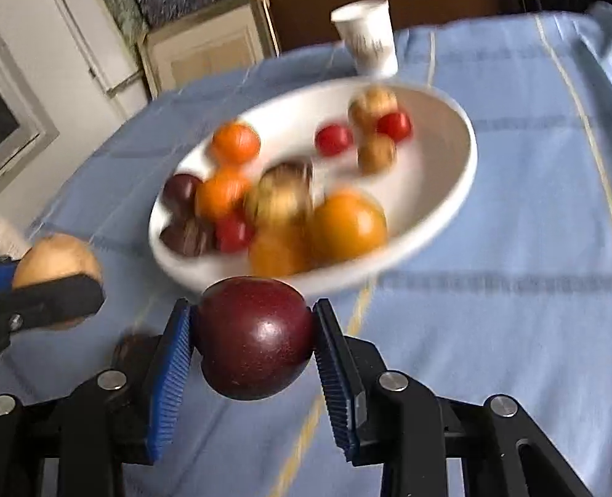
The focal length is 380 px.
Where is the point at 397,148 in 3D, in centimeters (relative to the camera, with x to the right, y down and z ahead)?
(7.6, -8.0, 29.7)

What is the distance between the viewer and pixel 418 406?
75 millimetres

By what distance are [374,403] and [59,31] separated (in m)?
1.652

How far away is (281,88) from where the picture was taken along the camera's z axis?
0.495 m

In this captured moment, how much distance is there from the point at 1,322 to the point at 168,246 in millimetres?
151

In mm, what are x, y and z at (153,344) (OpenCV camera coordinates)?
(-40, 27, 94)

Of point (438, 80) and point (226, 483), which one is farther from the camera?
point (438, 80)

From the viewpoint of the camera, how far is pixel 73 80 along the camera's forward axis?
1197 mm

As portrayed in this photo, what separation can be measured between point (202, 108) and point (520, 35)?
1.592ft

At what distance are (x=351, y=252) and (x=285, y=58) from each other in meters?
0.501

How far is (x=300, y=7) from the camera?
1.119m

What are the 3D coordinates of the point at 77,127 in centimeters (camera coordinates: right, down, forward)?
(-90.2, -47.4, 125.2)

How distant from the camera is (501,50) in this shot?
0.376 metres

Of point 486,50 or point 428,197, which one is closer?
point 428,197

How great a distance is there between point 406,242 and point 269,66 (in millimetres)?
495

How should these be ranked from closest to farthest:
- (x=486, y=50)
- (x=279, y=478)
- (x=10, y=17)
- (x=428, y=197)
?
(x=279, y=478), (x=428, y=197), (x=486, y=50), (x=10, y=17)

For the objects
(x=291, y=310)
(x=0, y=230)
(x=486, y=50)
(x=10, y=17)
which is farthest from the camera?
(x=10, y=17)

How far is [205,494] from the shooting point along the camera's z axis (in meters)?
0.158

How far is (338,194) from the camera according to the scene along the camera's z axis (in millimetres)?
177

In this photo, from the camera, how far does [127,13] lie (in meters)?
1.323

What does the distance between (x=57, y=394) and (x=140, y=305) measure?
10.1cm

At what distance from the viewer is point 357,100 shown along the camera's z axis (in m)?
0.310

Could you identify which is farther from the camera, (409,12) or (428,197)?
(409,12)
